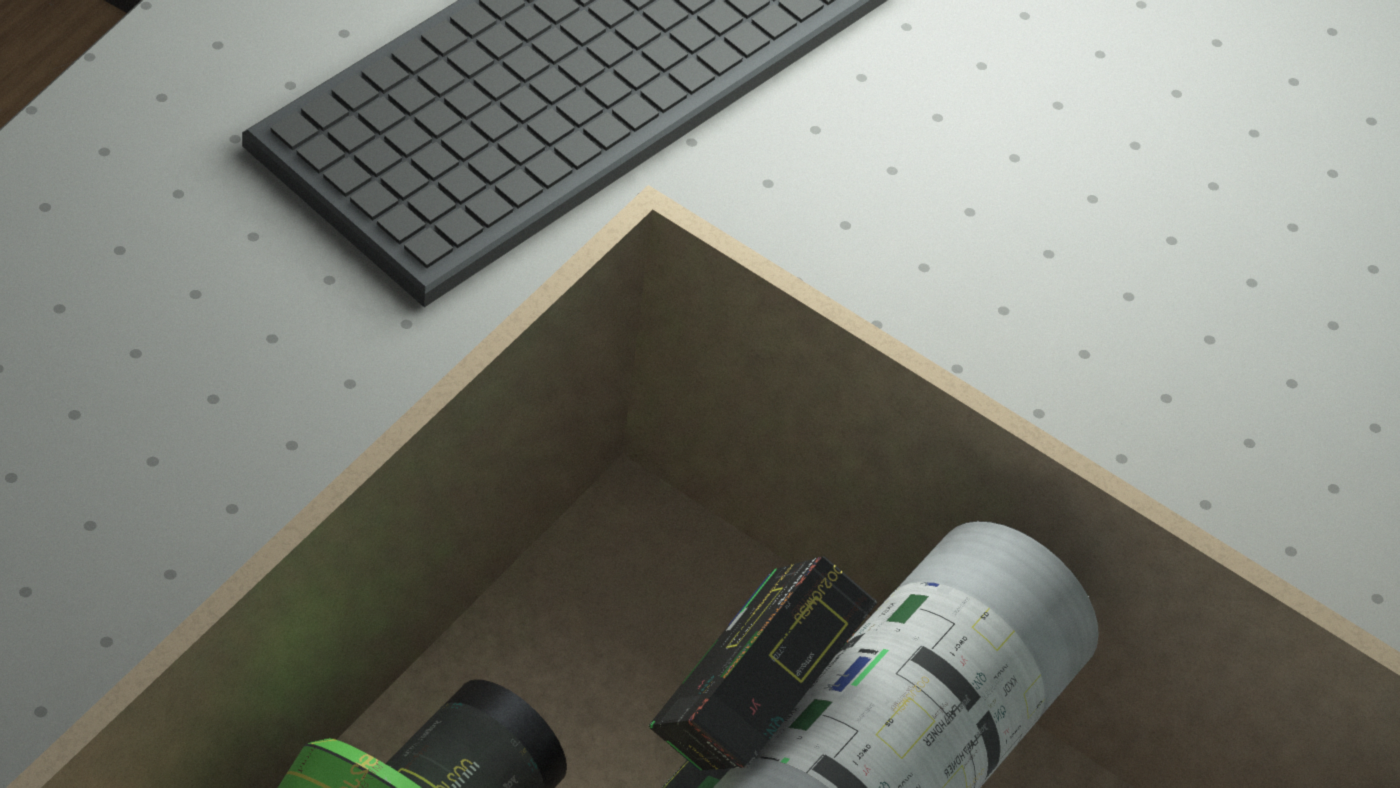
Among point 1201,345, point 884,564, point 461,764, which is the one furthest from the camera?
point 1201,345

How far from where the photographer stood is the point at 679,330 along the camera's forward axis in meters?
1.545

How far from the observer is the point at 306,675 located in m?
1.459

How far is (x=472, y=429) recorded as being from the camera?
146.7cm

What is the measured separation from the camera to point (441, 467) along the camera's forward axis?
1461 mm

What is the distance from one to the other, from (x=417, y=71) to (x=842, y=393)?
13.88 inches

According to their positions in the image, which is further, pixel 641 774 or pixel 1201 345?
pixel 1201 345

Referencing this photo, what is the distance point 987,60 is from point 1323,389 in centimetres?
24.8

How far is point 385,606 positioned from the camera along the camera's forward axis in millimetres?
1491

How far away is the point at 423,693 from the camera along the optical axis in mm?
1544

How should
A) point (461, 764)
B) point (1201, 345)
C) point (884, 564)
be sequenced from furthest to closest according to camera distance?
1. point (1201, 345)
2. point (884, 564)
3. point (461, 764)

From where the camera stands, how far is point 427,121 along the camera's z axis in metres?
1.728

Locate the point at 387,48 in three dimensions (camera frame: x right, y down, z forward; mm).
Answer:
(-151, -167, 1759)

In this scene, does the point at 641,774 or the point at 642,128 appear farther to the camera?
the point at 642,128

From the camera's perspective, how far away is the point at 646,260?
1528 millimetres

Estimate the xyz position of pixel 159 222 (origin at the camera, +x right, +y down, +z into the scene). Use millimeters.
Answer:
(-252, -80, 1696)

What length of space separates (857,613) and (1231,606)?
16.0 cm

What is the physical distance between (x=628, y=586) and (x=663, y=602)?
1.7 cm

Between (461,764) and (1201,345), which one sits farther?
(1201,345)

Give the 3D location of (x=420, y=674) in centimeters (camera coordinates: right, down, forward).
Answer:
(-11.9, 12.0, 155.0)

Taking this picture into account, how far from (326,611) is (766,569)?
239mm

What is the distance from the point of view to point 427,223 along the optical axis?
1.692m

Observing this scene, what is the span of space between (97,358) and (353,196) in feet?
0.472
